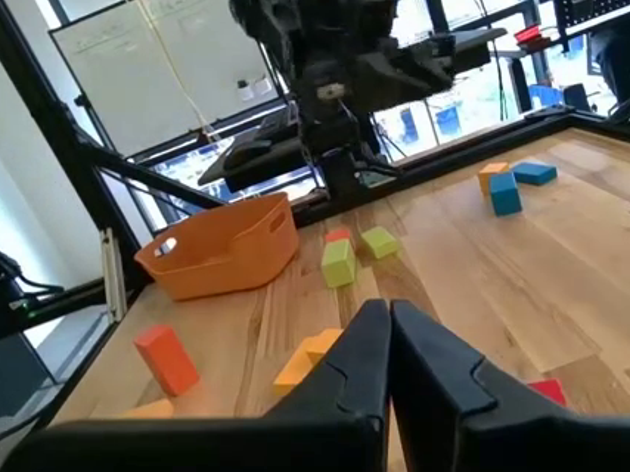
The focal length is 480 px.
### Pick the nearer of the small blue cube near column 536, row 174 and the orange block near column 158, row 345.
The orange block

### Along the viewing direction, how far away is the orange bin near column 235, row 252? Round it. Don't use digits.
Fifty-eight centimetres

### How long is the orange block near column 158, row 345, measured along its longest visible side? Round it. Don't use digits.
Seven centimetres

